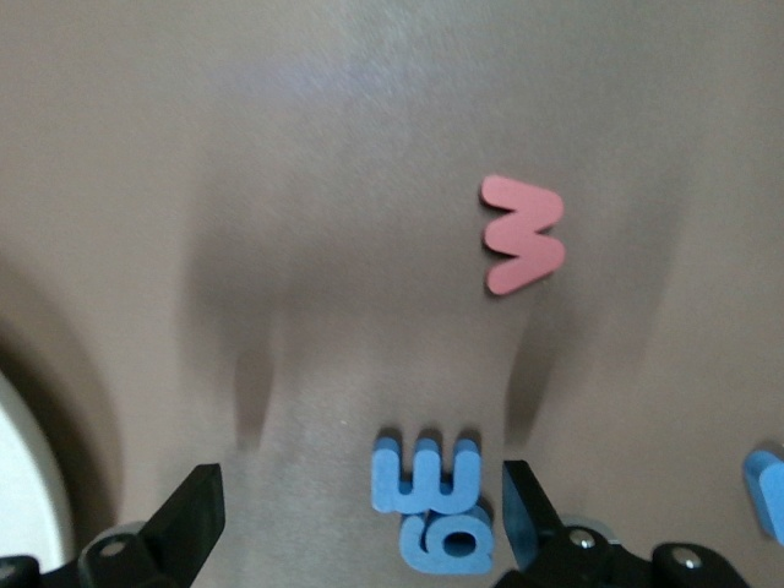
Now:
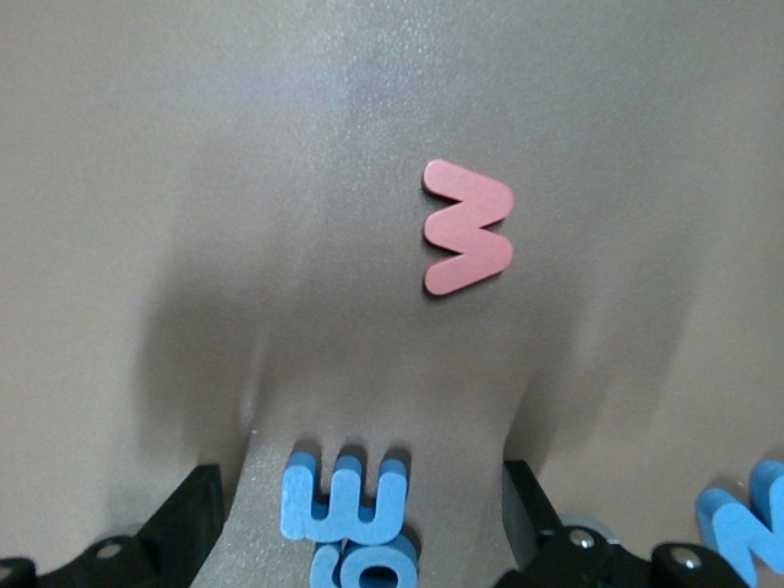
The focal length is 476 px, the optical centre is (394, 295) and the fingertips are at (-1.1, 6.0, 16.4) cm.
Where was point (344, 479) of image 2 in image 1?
[425, 459]
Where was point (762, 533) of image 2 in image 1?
out of view
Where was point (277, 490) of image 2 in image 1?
[366, 471]
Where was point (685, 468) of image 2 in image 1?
[731, 433]
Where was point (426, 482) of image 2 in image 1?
[496, 457]
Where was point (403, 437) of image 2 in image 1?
[473, 420]
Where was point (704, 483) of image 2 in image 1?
[751, 446]
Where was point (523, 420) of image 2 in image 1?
[580, 399]
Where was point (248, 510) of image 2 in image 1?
[340, 489]
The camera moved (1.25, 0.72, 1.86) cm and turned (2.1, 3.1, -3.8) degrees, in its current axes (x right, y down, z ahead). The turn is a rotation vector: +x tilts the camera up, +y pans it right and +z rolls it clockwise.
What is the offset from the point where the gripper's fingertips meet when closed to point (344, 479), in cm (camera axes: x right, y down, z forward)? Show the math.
In image 1: (425, 459)
Lens distortion: small
With the camera's turn undone = (425, 459) rotated by (-2.1, -3.1, 3.8) degrees = (388, 479)
Parallax in x = 388 - 344 = 44 px
Pixels from centre = 388 - 394 = -6 px
Depth = (focal length × move right - pixels from centre × move ahead) / parallax = (476 × 1.25 - (-6) × 1.86) / 44 = (595 - (-11.16)) / 44 = 606.16 / 44 = 13.8 cm
Right of the camera = (x - centre x) × depth / focal length = (344 - 394) × 13.8 / 476 = -1.4 cm
Down from the camera = (y - centre y) × depth / focal length = (479 - 295) × 13.8 / 476 = 5.3 cm
From the fingertips = (right, down, depth) - fingertips = (-1.4, 5.3, 13.8) - (-1.1, 6.0, 16.4) = (-0.3, -0.7, -2.6) cm
Is that point where the fingertips would close? yes
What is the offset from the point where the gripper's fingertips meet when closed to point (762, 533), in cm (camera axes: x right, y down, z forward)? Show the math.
In image 1: out of view, so can't triangulate
Depth by eye ≈ 14.4 cm
Right of the camera ≈ 11.3 cm
Down from the camera ≈ 7.3 cm
From the fingertips = (right, down, depth) - fingertips = (11.3, 7.3, 14.4) - (-1.1, 6.0, 16.4) = (12.4, 1.3, -2.0) cm
Is that point where the fingertips would close? no
